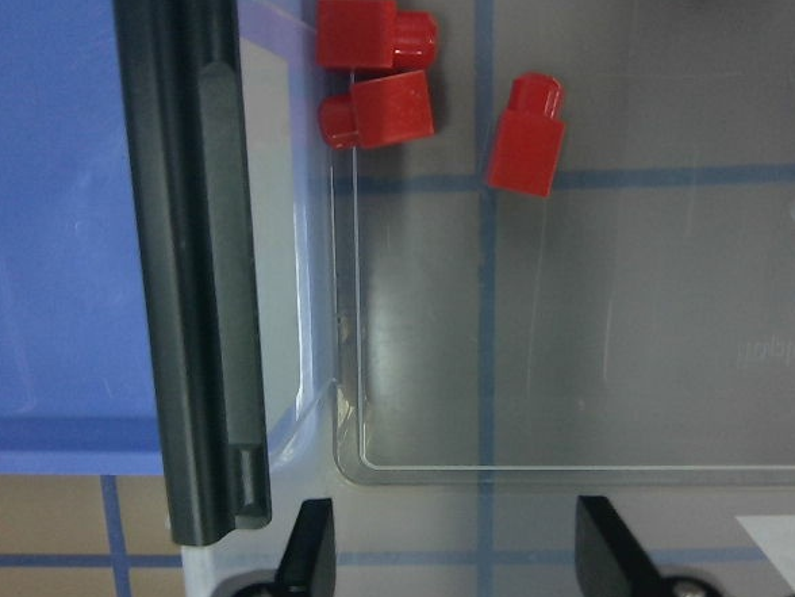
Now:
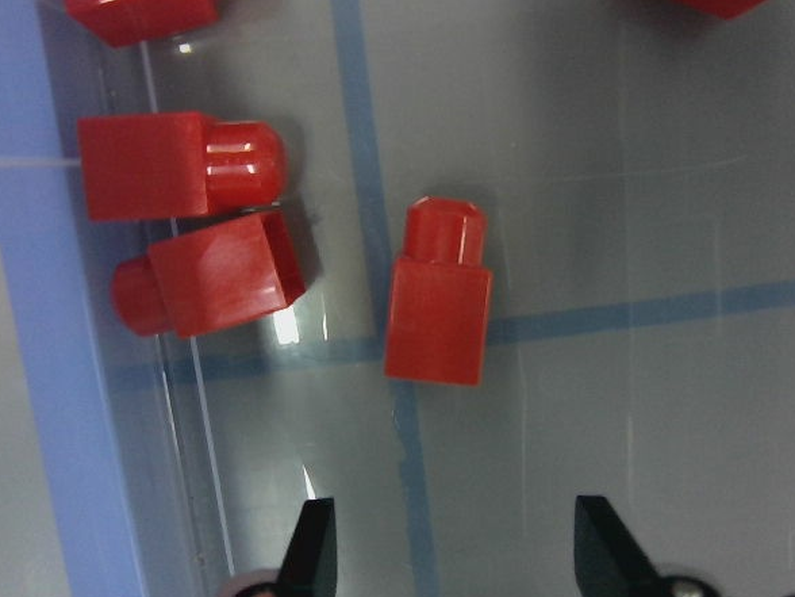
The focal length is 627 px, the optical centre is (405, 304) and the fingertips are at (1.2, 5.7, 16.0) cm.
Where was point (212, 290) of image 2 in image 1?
[389, 116]
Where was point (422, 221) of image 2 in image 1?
[523, 86]
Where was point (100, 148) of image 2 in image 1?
[331, 17]
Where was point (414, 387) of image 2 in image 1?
[495, 212]
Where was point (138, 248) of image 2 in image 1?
[331, 92]
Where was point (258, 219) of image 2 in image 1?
[424, 74]
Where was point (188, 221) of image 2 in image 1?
[375, 72]
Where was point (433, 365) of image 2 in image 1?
[520, 179]
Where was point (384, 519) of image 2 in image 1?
[464, 304]
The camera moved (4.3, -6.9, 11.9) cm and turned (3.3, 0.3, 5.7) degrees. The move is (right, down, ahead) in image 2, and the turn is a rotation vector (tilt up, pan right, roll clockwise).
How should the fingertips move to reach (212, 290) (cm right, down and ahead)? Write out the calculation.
Same point in image 1: (389, 116)
Lens distortion: small
Without the rotation = (389, 116) rotated by (-3.3, -0.3, -5.7) degrees = (369, 157)
Parallax in x = 369 - 212 = 157 px
Pixels from centre = 369 - 405 = -36 px
Depth = (focal length * move right - pixels from centre * move ahead) / parallax = (627 * 4.3 - (-36) * 11.9) / 157 = (2696.1 - (-428.4)) / 157 = 3124.5 / 157 = 19.9 cm
Right of the camera = (x - centre x) * depth / focal length = (212 - 405) * 19.9 / 627 = -6.1 cm
Down from the camera = (y - centre y) * depth / focal length = (290 - 304) * 19.9 / 627 = -0.4 cm
Offset = (right, down, depth) - fingertips = (-6.1, -0.4, 19.9) - (1.2, 5.7, 16.0) = (-7.3, -6.1, 3.9) cm
If I closed now, would that point be between the fingertips? no
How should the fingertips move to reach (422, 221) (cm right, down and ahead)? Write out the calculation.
Same point in image 1: (523, 86)
Lens distortion: small
Without the rotation = (523, 86) rotated by (-3.3, -0.3, -5.7) degrees = (497, 116)
Parallax in y = 116 - 221 = -105 px
Pixels from centre = 116 - 304 = -188 px
Depth = (focal length * move down - pixels from centre * move ahead) / parallax = (627 * (-6.9) - (-188) * 11.9) / (-105) = (-4326.3 - (-2237.2)) / (-105) = -2089.1 / (-105) = 19.9 cm
Right of the camera = (x - centre x) * depth / focal length = (422 - 405) * 19.9 / 627 = 0.5 cm
Down from the camera = (y - centre y) * depth / focal length = (221 - 304) * 19.9 / 627 = -2.6 cm
Offset = (right, down, depth) - fingertips = (0.5, -2.6, 19.9) - (1.2, 5.7, 16.0) = (-0.7, -8.3, 3.9) cm
If I closed now, would that point be between the fingertips? no
